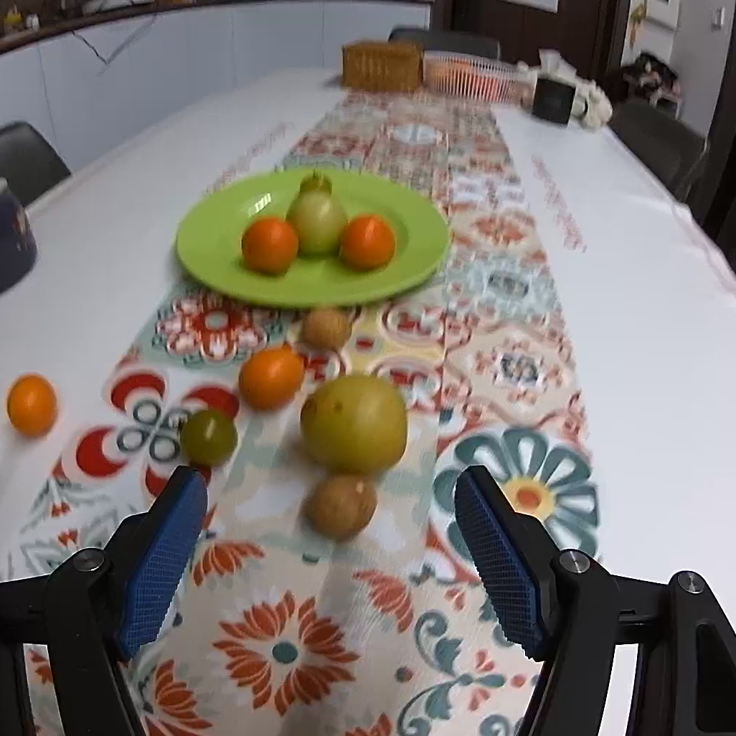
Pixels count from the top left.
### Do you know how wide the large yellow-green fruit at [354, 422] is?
I'd say 4.6 centimetres.

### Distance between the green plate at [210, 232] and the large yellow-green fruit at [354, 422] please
About 23.6 centimetres, straight-line.

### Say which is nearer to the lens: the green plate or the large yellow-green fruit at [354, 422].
The large yellow-green fruit sits closer.

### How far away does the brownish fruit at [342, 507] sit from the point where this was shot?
Looks like 17.4 centimetres.

